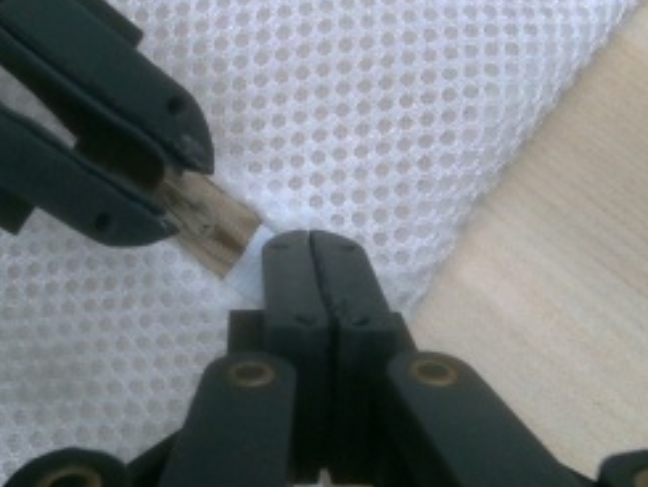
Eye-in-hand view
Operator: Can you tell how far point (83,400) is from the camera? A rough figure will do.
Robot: Roughly 4 inches.
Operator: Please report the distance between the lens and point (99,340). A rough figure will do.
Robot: Roughly 4 inches.
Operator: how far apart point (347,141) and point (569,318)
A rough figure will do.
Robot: Roughly 2 inches.
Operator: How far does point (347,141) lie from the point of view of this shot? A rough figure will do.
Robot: Roughly 5 inches.
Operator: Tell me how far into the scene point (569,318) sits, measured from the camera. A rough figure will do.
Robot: Roughly 5 inches.
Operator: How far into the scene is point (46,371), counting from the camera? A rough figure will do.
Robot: Roughly 4 inches.
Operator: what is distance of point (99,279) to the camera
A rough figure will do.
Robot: Roughly 4 inches.
